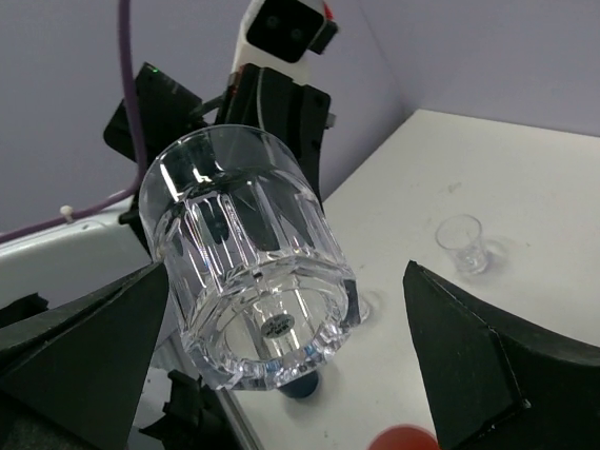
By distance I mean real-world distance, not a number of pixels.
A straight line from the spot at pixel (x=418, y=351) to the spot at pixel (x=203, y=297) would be 7 centimetres long.
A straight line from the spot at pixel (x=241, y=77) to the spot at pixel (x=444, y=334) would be 20 centimetres long.
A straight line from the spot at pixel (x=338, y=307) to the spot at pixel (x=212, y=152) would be 8 centimetres long.
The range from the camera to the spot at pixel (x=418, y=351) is 13 centimetres.
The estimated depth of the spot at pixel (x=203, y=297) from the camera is 14 centimetres.
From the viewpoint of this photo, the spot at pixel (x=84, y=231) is 36 centimetres away.
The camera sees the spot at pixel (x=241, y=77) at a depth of 26 centimetres.
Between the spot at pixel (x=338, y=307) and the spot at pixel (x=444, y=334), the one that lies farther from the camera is the spot at pixel (x=338, y=307).
